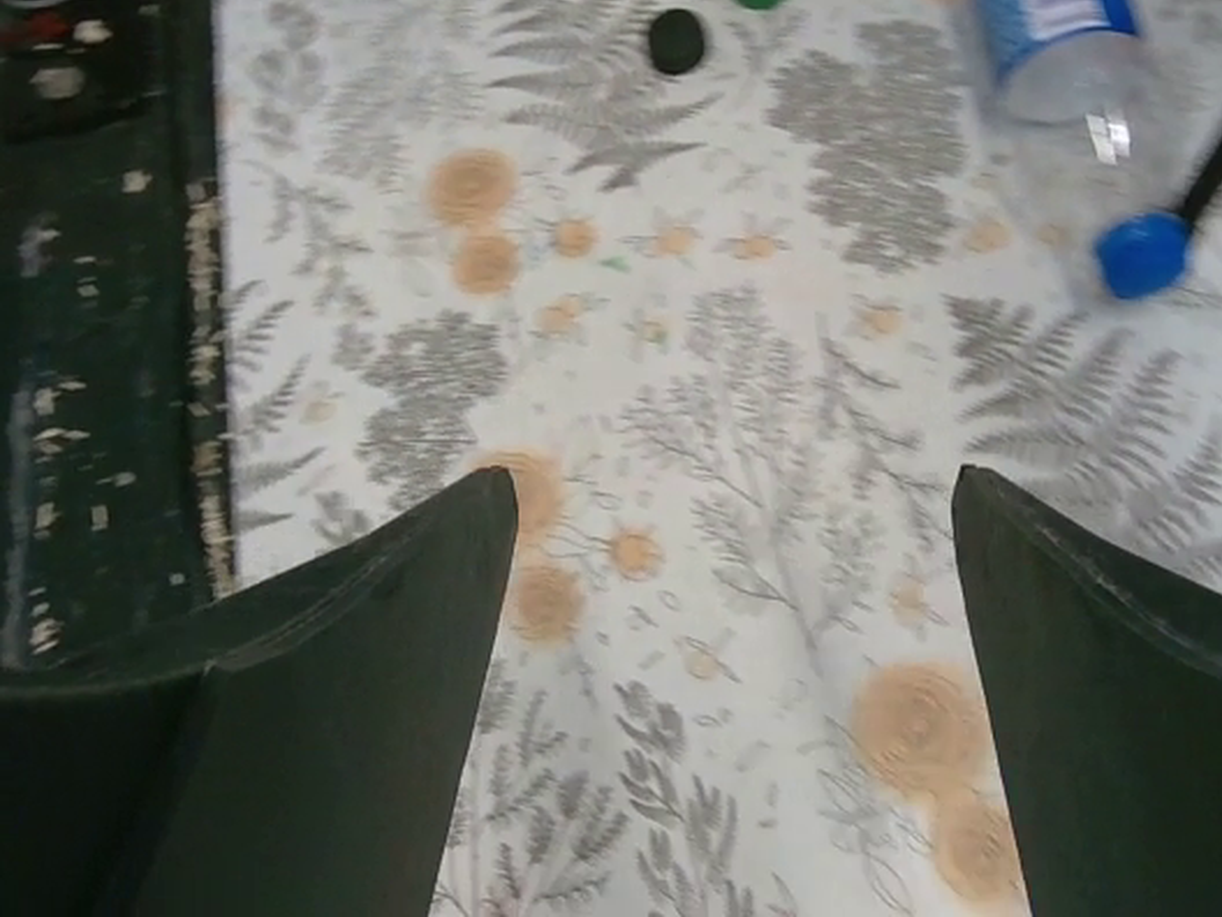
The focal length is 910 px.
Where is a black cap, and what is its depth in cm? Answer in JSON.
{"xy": [676, 35], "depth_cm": 41.4}
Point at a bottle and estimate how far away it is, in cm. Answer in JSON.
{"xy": [1077, 105], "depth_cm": 36.3}
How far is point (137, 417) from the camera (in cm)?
38.2
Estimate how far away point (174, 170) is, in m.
0.430
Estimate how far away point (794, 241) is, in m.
0.381
